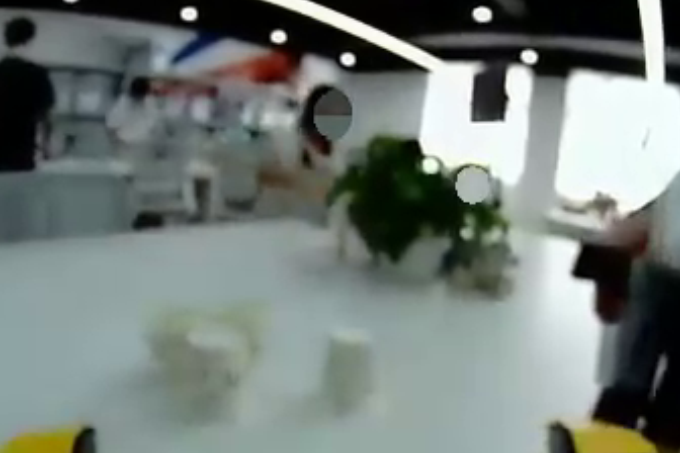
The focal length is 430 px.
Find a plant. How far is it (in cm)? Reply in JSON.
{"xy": [399, 193], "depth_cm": 81.6}
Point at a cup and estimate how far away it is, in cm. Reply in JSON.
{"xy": [351, 356], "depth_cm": 43.0}
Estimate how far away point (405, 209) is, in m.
0.84
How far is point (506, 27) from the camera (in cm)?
423.2
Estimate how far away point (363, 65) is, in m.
6.22
